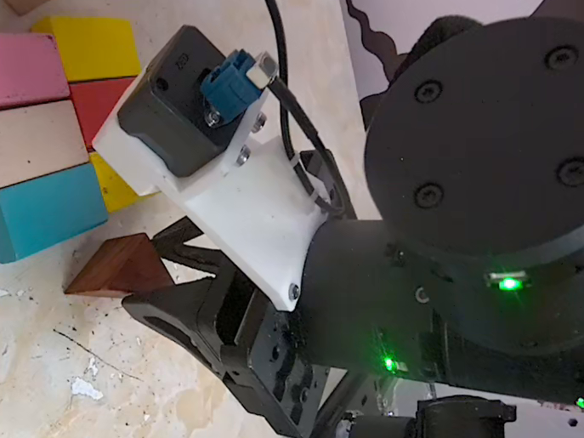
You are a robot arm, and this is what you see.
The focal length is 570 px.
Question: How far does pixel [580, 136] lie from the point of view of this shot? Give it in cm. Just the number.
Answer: 13.3

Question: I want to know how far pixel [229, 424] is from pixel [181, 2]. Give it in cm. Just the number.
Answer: 27.5

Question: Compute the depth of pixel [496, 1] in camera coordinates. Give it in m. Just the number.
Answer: 0.716

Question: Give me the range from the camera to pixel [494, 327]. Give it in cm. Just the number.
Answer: 15.7

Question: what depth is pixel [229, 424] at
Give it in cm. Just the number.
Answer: 37.8

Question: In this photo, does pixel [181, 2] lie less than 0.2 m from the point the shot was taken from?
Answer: nope

